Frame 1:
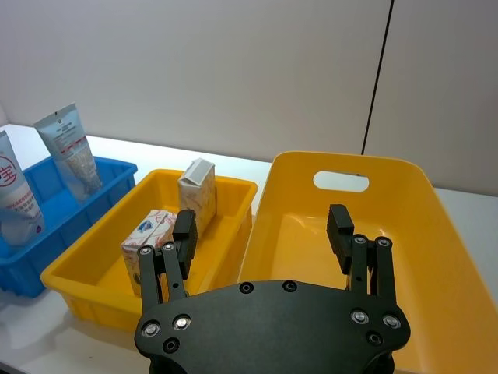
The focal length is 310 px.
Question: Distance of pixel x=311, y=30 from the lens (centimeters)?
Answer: around 52.3 centimeters

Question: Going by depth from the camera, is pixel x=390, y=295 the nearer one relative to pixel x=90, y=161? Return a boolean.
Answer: true

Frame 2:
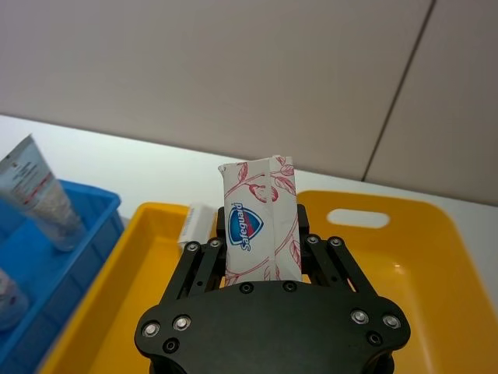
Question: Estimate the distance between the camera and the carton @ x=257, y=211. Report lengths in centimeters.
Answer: around 15.0 centimeters

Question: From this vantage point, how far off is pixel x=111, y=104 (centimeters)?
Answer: around 59.9 centimeters

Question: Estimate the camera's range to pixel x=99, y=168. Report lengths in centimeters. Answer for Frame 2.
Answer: around 58.0 centimeters

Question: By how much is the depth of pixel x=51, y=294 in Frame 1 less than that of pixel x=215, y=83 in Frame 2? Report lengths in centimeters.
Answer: 13.4 centimeters

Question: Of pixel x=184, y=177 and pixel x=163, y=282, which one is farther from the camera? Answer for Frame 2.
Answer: pixel x=184, y=177

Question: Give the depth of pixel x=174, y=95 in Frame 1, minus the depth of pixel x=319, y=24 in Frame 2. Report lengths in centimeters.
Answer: 25.3 centimeters

